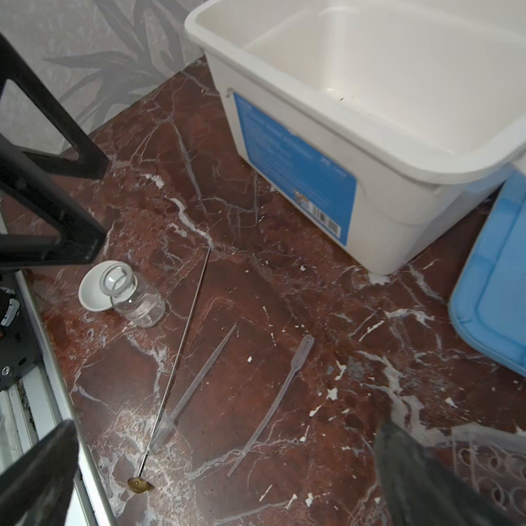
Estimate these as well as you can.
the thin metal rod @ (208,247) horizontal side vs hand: left
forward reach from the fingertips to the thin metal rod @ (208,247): 29cm
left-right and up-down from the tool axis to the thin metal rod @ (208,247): left by 1cm / down by 7cm
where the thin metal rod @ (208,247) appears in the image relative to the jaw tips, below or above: above
